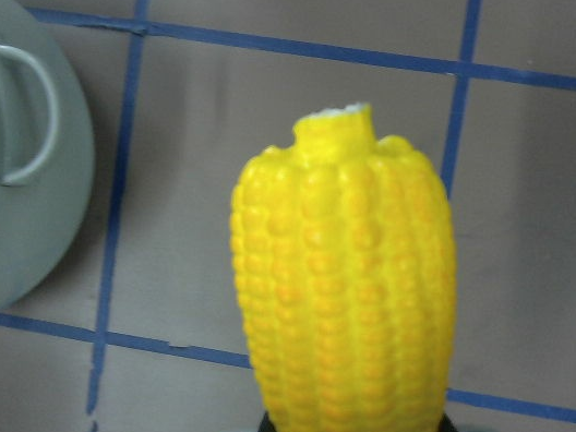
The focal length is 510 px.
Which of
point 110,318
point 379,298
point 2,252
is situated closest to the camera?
point 379,298

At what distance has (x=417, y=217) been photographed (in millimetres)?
107

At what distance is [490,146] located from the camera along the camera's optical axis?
1.189 feet

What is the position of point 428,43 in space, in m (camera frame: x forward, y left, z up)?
(0.365, -0.102, 0.125)

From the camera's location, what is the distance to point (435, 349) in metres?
0.114

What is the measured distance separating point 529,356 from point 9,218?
35.6 centimetres

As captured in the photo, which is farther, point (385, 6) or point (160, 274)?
point (160, 274)

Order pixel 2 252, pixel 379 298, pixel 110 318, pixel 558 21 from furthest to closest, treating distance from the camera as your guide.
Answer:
pixel 110 318
pixel 558 21
pixel 2 252
pixel 379 298

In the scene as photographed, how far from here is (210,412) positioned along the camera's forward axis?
394mm

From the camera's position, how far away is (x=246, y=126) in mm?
382

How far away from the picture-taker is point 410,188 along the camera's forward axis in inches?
4.21

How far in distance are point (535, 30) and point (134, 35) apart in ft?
0.964

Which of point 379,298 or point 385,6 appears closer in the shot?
point 379,298

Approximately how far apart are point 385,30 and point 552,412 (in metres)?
0.308

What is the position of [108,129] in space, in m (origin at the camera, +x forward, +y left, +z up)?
(0.393, 0.136, 0.066)

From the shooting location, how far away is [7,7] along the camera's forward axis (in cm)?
32.2

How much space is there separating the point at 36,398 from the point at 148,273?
0.455ft

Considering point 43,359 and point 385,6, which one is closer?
point 385,6

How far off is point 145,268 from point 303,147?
310 millimetres

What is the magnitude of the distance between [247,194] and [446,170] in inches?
11.17

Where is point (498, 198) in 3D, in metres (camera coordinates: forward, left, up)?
(0.363, -0.153, 0.013)

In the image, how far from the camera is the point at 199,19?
15.08 inches

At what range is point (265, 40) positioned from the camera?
37.8cm
